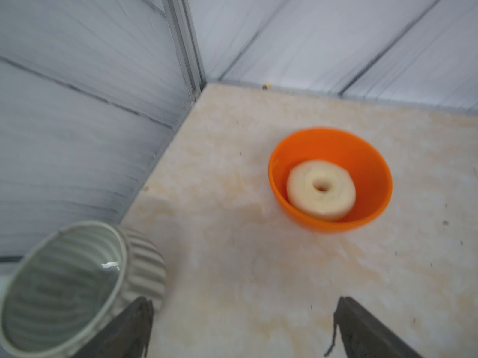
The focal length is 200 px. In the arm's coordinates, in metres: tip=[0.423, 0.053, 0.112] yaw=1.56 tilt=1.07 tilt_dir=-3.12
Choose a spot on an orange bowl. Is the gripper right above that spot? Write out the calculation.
Orange bowl: at (373, 173)
Where the gripper would land: (245, 320)
Error right in the picture ≈ 0.128 m
Error up in the picture ≈ 0.109 m
Picture right, in the arm's axes = (cos(yaw), sin(yaw)) = (cos(1.56), sin(1.56)) = (0.011, 1.000)
Picture up, in the arm's axes = (-sin(yaw), cos(yaw)) = (-1.000, 0.011)
Move = error right × picture right + error up × picture up = 0.128 × (0.011, 1.000) + 0.109 × (-1.000, 0.011) = (-0.108, 0.129) m
Goal = tip + move = (0.423, 0.053) + (-0.108, 0.129) = (0.315, 0.182) m
Length of the move = √((-0.108)² + 0.129²) = 0.168 m
Lined up (within 0.02 m)? 0.168 ≥ 0.02, so no
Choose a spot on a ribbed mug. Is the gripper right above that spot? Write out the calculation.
Ribbed mug: at (68, 280)
Where the gripper would land: (245, 320)
Error right in the picture ≈ -0.147 m
Error up in the picture ≈ 0.025 m
Picture right, in the arm's axes = (cos(yaw), sin(yaw)) = (cos(1.56), sin(1.56)) = (0.011, 1.000)
Picture up, in the arm's axes = (-sin(yaw), cos(yaw)) = (-1.000, 0.011)
Move = error right × picture right + error up × picture up = -0.147 × (0.011, 1.000) + 0.025 × (-1.000, 0.011) = (-0.027, -0.147) m
Goal = tip + move = (0.423, 0.053) + (-0.027, -0.147) = (0.396, -0.094) m
Length of the move = √((-0.027)² + (-0.147)²) = 0.149 m
Lined up (within 0.02 m)? 0.149 ≥ 0.02, so no
